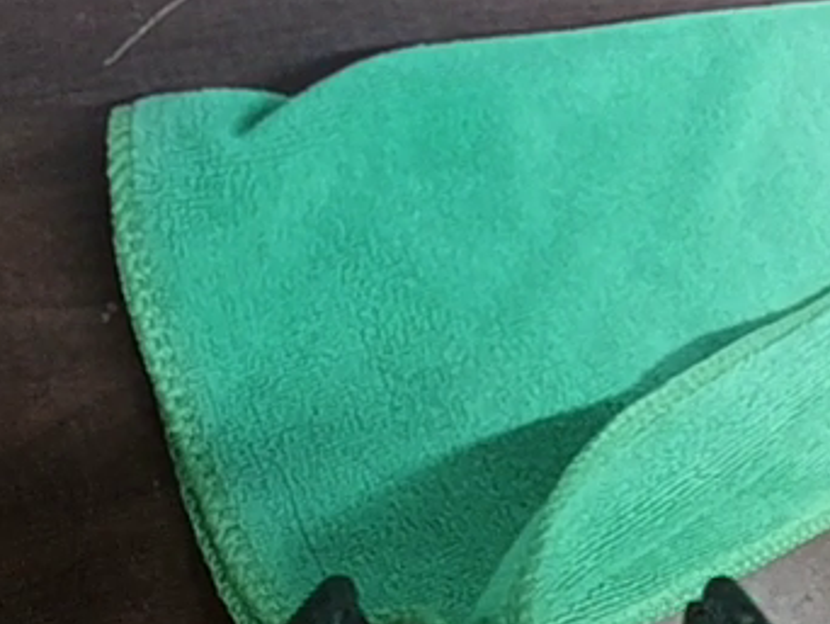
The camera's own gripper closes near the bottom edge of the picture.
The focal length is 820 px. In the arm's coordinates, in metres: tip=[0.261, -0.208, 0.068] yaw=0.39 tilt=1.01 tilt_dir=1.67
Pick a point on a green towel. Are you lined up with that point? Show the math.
Green towel: at (535, 333)
Where the gripper would land if it went straight down: (421, 617)
Error right in the picture ≈ 0.025 m
Error up in the picture ≈ 0.060 m
Picture right, in the arm's axes = (cos(yaw), sin(yaw)) = (cos(0.39), sin(0.39)) = (0.925, 0.380)
Picture up, in the arm's axes = (-sin(yaw), cos(yaw)) = (-0.380, 0.925)
Move = error right × picture right + error up × picture up = 0.025 × (0.925, 0.380) + 0.060 × (-0.380, 0.925) = (0.000, 0.065) m
Target = tip + move = (0.261, -0.208) + (0.000, 0.065) = (0.261, -0.143) m
Length of the move = √(0.000² + 0.065²) = 0.065 m
Lined up (within 0.02 m)? 0.065 ≥ 0.02, so no
